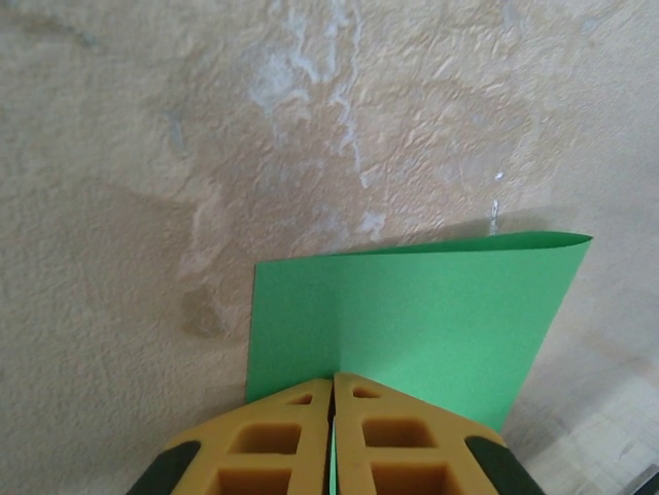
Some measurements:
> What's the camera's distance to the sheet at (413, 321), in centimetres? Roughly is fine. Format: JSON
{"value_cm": 9}
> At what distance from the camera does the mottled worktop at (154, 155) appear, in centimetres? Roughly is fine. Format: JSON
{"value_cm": 5}
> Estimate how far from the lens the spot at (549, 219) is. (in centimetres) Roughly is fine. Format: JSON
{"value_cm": 11}
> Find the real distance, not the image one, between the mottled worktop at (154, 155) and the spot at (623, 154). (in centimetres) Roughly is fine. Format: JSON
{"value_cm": 13}
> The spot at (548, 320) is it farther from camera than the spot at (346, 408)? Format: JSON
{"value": true}
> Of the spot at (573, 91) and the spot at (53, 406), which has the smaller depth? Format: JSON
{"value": "spot at (53, 406)"}
